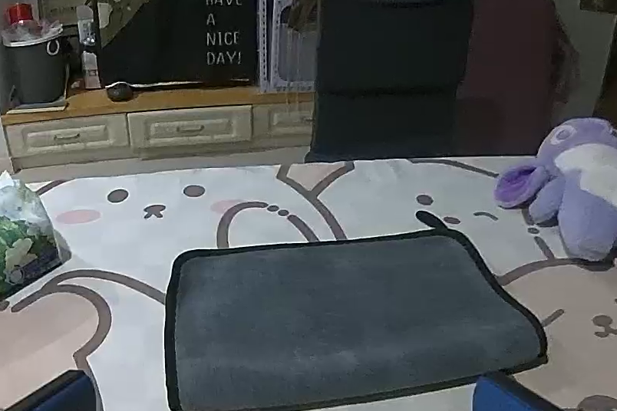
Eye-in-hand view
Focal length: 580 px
Query: Suppose the left side of the image were blacked out. Would the purple plush toy be hidden?
(a) no
(b) yes
Result: (a)
Query: Splitting the image down the middle, would the left piece hold less or more of the purple plush toy than the right piece?
(a) less
(b) more
Result: (a)
